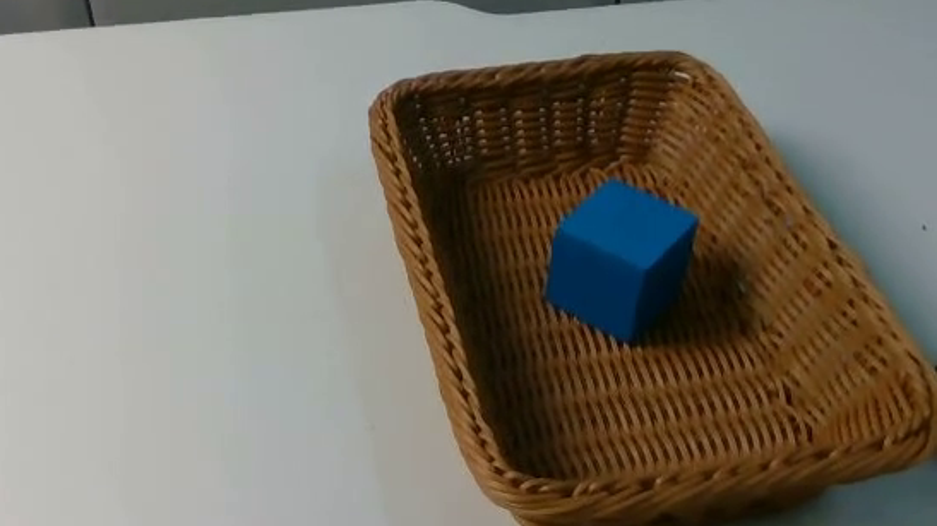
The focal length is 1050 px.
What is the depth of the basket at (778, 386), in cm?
50.6
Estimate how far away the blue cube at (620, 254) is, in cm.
51.8
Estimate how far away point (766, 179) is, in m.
0.53
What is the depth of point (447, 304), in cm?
47.4
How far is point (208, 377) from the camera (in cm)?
53.4
